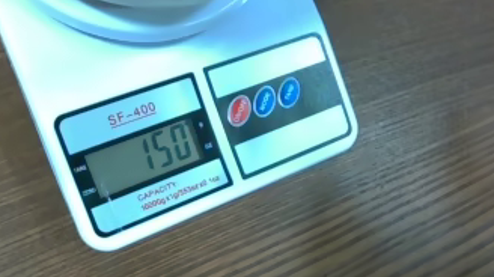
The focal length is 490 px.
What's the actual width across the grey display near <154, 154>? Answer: The width across the grey display near <154, 154> works out to 0.020 metres.
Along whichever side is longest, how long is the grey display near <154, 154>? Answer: The object referred to as the grey display near <154, 154> is roughly 0.050 metres long.
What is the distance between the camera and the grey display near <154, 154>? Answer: Looking through the camera, the grey display near <154, 154> is about 0.218 metres away.
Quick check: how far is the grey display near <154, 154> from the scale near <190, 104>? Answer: The actual distance between the grey display near <154, 154> and the scale near <190, 104> is close to 0.029 metres.
